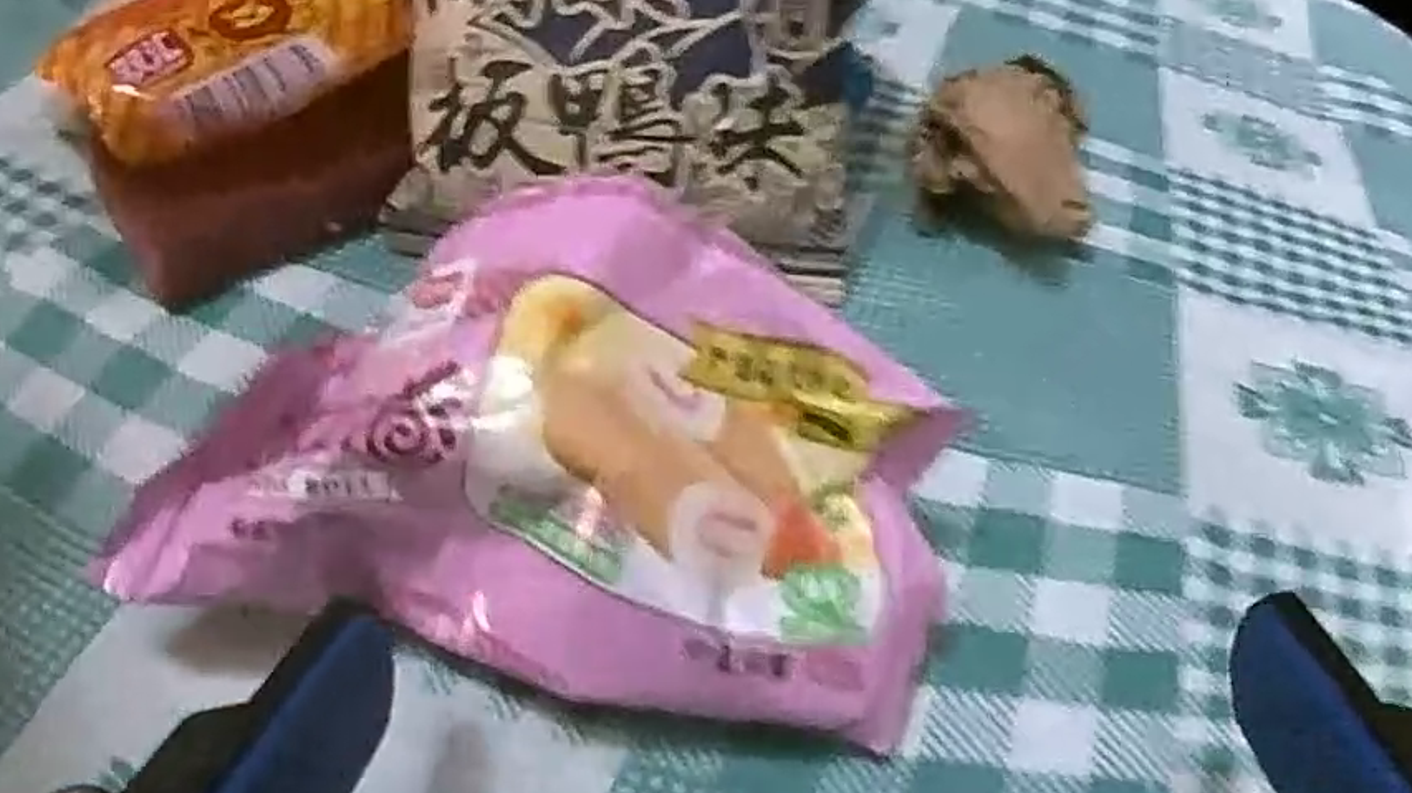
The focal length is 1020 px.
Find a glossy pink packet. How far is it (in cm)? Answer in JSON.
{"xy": [605, 459], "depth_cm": 12.2}
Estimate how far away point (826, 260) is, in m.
0.216
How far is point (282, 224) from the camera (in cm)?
18.9
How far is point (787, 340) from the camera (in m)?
0.147
